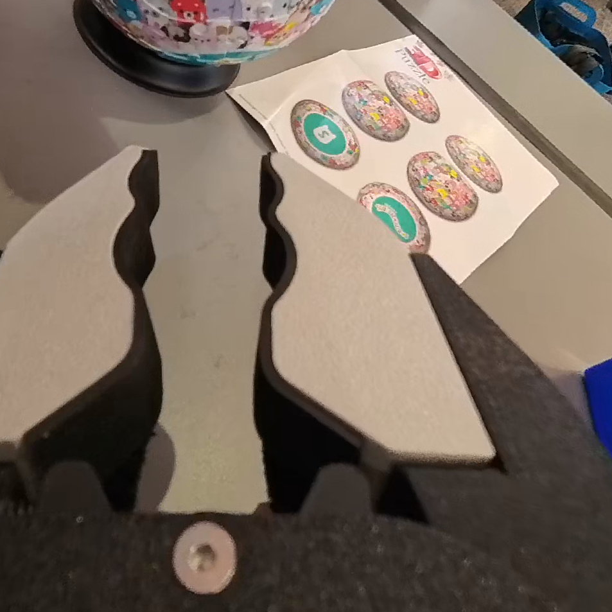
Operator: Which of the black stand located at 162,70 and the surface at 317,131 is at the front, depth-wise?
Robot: black stand located at 162,70
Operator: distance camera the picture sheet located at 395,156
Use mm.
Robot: 301
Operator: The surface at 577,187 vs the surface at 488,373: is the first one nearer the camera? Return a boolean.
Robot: false
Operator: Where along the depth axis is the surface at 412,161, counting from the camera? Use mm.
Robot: 307
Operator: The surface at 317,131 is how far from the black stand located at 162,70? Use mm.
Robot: 93
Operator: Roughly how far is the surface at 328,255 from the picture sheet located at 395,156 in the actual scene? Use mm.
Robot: 225
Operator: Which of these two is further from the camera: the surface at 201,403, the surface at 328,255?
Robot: surface at 201,403
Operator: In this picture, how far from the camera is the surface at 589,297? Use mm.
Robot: 342
